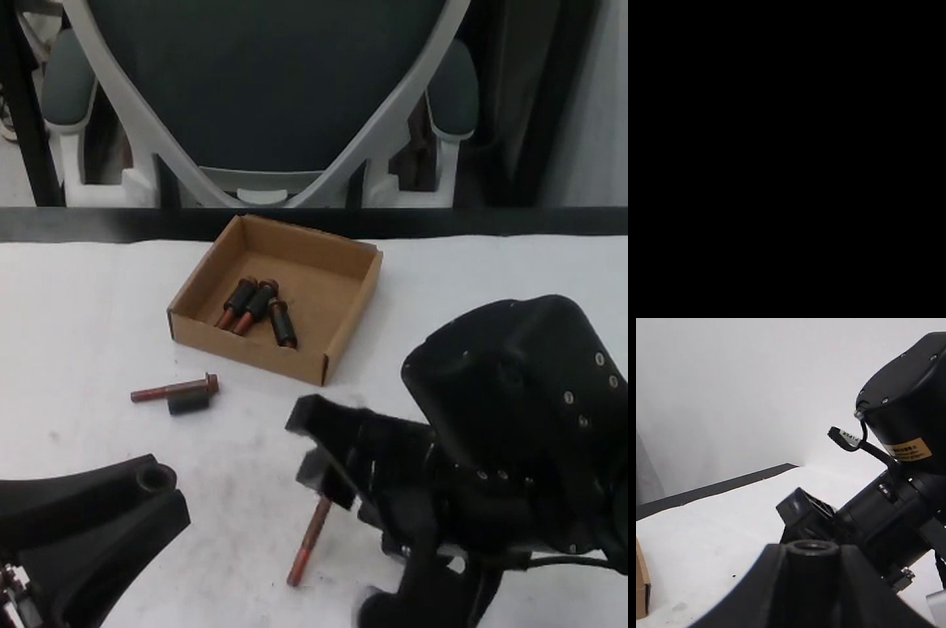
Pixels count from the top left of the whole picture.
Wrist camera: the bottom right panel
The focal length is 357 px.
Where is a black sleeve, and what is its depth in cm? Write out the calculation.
Pixel: (809, 608)
Edge pixels: (785, 600), (838, 602)
Span in pixels = √((838 - 785)² + (602 - 600)²) = 53 px
Real span ≈ 1.6 cm
Depth = focal length × real span / span in pixels = 357 × 1.6 / 53 = 10.8 cm
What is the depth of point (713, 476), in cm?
119.0
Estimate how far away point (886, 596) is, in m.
0.085
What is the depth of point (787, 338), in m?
0.905
